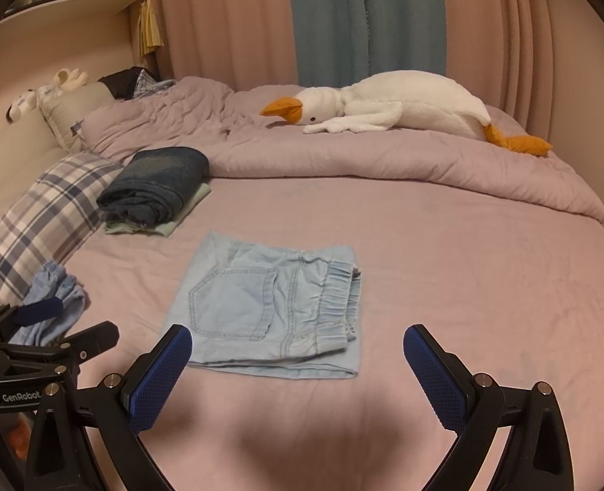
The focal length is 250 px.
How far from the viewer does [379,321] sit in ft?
0.886

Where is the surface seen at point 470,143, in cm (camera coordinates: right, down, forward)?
(42.2, -25.8, 49.2)

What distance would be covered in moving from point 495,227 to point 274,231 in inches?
15.78

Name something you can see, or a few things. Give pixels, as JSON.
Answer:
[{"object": "curtains", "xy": [366, 24]}]

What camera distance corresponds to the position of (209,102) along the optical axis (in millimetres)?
942

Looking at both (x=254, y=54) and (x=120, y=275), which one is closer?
(x=120, y=275)

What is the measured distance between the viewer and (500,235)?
1.119ft

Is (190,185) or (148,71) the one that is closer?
(190,185)

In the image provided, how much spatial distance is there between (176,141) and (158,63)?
1.057 metres

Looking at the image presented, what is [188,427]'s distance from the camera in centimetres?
18.8

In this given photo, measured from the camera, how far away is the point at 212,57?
102.9cm

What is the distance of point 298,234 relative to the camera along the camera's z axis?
40.8 centimetres

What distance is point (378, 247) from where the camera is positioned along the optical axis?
363mm

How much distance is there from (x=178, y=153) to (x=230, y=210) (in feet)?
0.627

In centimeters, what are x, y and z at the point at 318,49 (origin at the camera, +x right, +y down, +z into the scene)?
(8.8, -100.1, 100.2)

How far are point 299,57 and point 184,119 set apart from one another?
69.7cm

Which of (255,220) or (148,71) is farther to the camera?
(148,71)

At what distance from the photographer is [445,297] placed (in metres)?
0.279
